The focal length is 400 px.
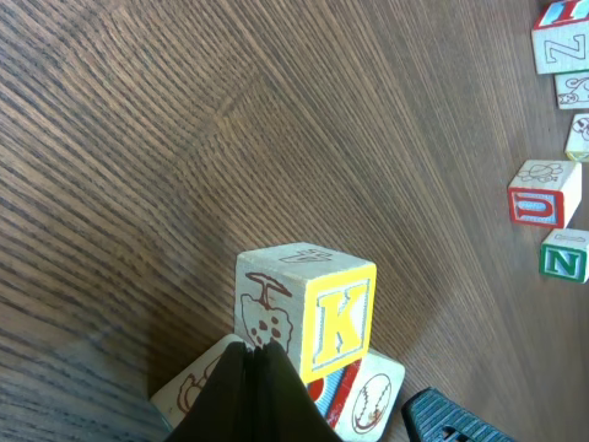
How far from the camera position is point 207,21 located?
0.334 feet

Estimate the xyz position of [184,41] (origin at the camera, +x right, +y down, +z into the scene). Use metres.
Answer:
(-0.028, -0.046, 0.098)

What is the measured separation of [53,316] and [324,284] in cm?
6.6

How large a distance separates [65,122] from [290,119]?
0.067 metres

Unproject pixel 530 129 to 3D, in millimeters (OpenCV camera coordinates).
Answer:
(153, -59, 271)

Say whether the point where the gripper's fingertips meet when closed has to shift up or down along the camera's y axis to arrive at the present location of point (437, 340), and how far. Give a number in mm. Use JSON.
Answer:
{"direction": "down", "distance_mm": 33}

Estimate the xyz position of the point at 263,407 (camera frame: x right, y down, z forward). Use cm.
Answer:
(-0.6, 3.4, 7.2)

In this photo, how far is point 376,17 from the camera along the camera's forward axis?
148mm

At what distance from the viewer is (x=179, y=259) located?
0.108 m

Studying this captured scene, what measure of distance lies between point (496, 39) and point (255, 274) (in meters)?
0.190

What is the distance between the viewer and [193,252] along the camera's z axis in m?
0.110

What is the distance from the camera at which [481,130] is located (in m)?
0.222

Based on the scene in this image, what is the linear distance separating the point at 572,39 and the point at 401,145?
14.2 centimetres

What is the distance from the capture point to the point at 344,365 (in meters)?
0.116

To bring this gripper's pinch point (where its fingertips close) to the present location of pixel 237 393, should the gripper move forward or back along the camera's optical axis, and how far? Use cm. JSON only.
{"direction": "back", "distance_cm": 2.7}

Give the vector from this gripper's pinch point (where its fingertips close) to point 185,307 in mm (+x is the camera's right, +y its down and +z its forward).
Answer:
(-22, -9, 17)

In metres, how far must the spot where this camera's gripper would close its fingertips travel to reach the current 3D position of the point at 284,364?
0.018

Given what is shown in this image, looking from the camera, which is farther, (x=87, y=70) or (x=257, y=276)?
(x=257, y=276)

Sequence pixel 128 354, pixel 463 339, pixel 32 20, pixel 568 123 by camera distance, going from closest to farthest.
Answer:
pixel 32 20 < pixel 128 354 < pixel 463 339 < pixel 568 123

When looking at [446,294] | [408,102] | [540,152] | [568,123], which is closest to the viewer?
[408,102]

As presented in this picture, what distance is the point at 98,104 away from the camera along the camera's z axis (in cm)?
8.7

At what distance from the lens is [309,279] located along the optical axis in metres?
0.100

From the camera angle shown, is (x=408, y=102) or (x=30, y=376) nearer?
(x=30, y=376)

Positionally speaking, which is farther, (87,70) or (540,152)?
(540,152)

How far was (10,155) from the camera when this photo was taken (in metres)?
0.076

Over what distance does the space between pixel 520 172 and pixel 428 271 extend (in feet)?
0.361

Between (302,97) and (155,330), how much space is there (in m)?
0.084
